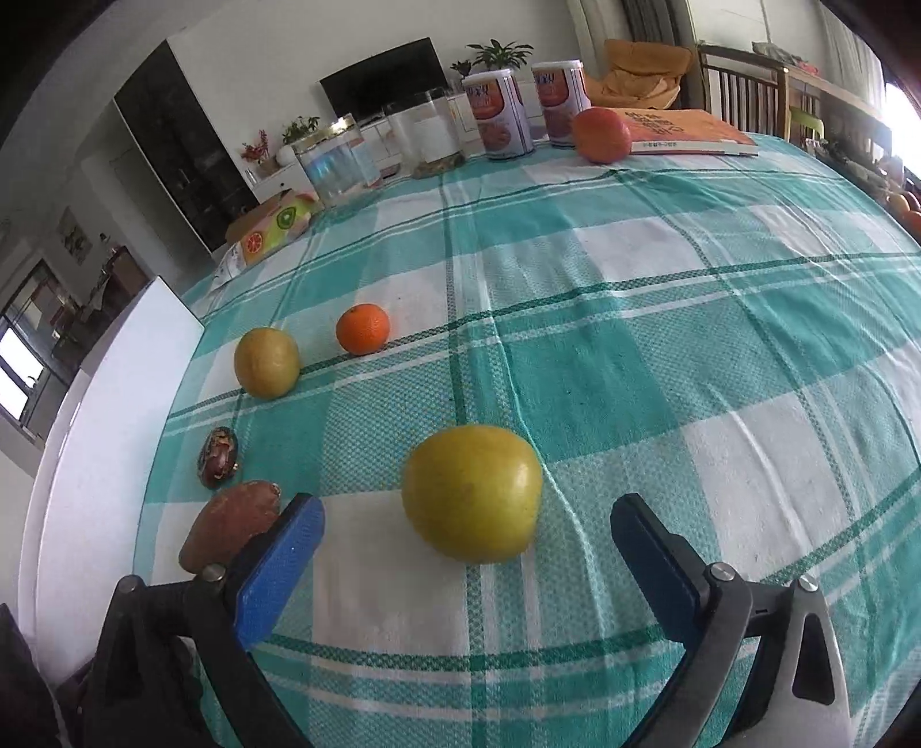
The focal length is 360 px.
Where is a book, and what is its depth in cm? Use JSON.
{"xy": [669, 130], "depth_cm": 28.9}
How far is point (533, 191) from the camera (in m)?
0.294
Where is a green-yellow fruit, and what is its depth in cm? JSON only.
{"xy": [471, 481], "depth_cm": 10.5}
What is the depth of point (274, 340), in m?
0.204
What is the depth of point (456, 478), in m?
0.106
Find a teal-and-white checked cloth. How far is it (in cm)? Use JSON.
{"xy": [698, 334], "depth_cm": 15.8}
